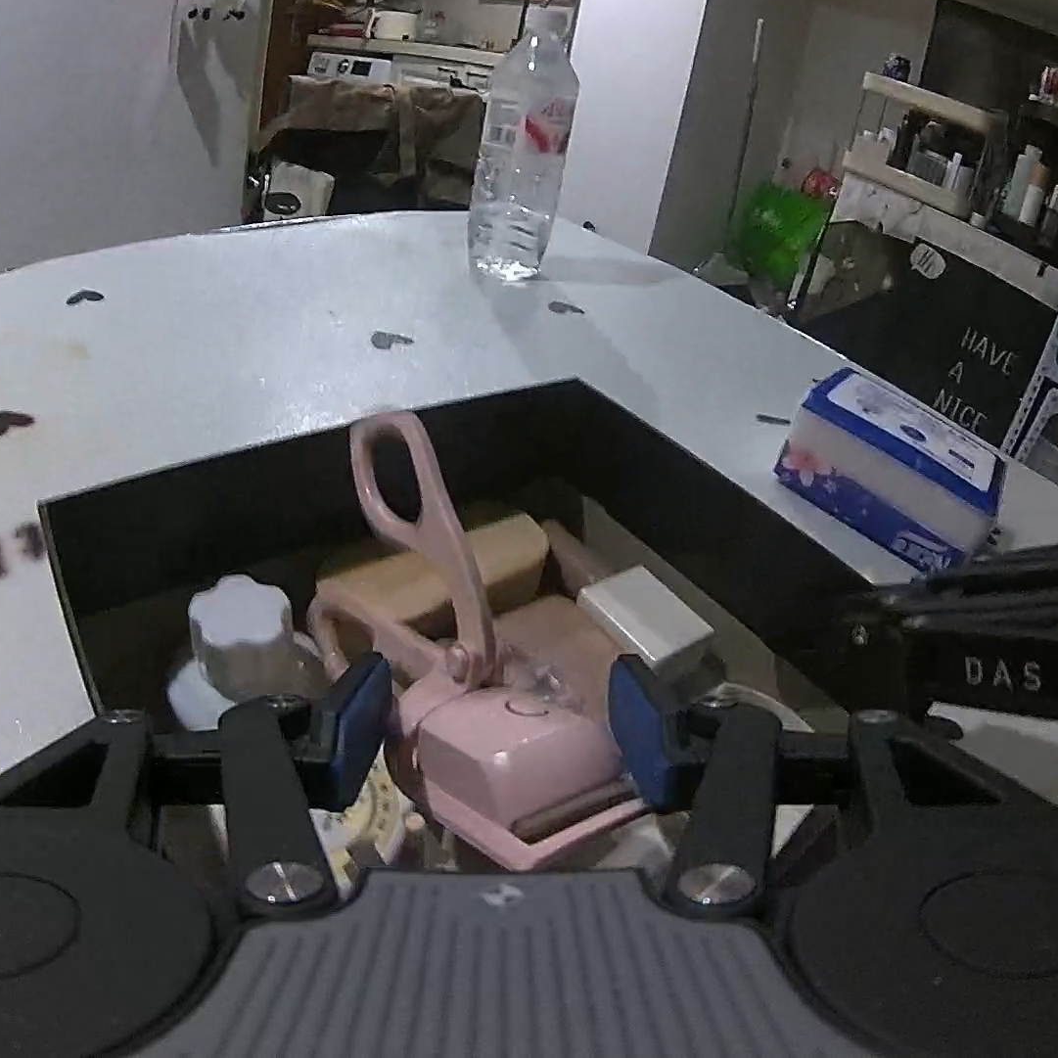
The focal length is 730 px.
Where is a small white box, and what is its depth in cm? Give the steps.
Location: (635, 609)
Endpoints: (604, 580), (696, 663)
Apparent size = √((696 - 604)² + (663 - 580)²) = 124 px
Physical size ≈ 4.3 cm
Depth = focal length × physical size / apparent size = 730 × 4.3 / 124 = 25.3 cm
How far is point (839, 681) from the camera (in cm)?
20.4
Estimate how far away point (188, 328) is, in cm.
41.7
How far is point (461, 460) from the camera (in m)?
0.260
